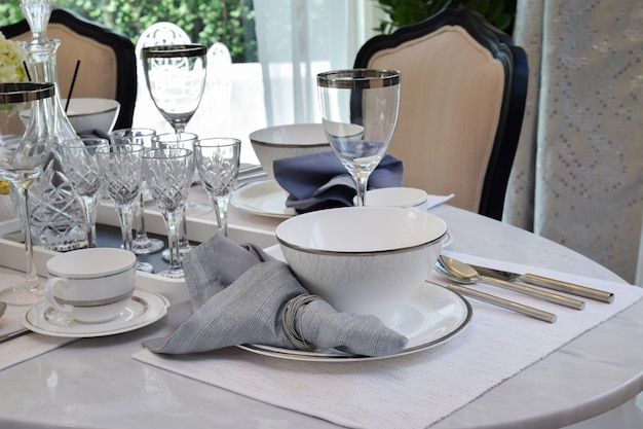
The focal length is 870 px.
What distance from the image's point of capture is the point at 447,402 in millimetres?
689

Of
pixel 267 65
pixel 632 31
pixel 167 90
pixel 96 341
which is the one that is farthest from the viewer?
pixel 267 65

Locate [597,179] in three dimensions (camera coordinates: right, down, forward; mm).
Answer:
(729, -92, 2312)

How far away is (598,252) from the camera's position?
236 cm

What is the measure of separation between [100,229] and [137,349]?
49 centimetres

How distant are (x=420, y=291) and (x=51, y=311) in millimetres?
386

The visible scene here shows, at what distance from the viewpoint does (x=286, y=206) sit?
1244 mm

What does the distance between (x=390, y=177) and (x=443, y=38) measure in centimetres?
63

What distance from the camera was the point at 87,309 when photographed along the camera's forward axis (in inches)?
33.7

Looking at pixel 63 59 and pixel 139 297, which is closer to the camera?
pixel 139 297

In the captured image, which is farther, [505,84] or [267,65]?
[267,65]

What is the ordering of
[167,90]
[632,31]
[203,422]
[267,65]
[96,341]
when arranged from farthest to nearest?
[267,65] → [632,31] → [167,90] → [96,341] → [203,422]

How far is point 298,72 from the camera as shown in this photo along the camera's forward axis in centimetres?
321

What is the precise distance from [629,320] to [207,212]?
0.65 m

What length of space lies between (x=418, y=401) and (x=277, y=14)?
266 cm

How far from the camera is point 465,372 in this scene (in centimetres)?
74

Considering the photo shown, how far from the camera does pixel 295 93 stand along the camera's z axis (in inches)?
127

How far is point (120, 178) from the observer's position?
1.03m

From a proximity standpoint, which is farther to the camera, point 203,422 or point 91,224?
point 91,224

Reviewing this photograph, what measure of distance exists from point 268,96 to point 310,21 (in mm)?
314

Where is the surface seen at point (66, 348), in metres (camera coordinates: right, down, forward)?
(-0.25, 0.13, 0.85)

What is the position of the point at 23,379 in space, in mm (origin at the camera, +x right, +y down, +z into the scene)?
(-267, 147, 781)

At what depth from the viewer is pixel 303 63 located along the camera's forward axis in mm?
3225
